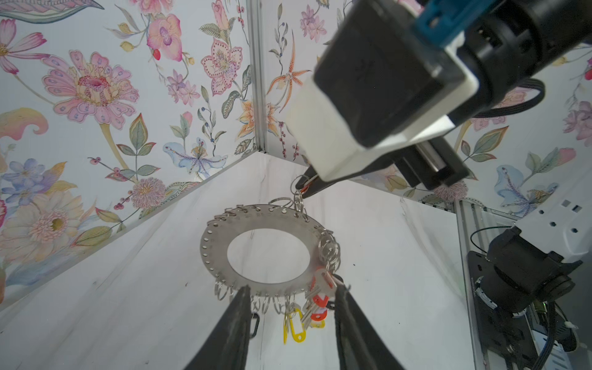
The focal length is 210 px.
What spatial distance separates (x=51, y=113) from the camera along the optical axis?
39.0cm

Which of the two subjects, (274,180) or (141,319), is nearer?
(141,319)

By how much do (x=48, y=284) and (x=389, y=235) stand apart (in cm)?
72.2

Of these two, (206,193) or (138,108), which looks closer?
(138,108)

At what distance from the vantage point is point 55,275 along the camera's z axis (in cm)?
41.7

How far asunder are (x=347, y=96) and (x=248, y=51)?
2.695 feet

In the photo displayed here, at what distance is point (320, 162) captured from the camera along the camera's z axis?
0.075 metres

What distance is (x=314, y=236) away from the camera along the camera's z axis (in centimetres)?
20.1

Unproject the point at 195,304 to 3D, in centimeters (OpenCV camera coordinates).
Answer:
(-17.5, 20.9, 37.2)

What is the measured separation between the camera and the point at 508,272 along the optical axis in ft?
1.090

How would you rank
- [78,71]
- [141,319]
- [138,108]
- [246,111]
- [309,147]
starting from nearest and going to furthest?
[309,147]
[141,319]
[78,71]
[138,108]
[246,111]

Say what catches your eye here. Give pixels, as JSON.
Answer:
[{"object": "keys", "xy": [312, 306]}, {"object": "keyring", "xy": [265, 220]}]

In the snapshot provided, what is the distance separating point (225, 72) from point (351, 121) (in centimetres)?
75.2

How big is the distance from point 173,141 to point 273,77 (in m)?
0.414

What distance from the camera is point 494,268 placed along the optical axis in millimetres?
367

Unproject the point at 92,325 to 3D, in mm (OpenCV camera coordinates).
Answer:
(-330, 225, 343)

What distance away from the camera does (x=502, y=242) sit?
33.8 centimetres

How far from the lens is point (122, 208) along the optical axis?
1.755 ft
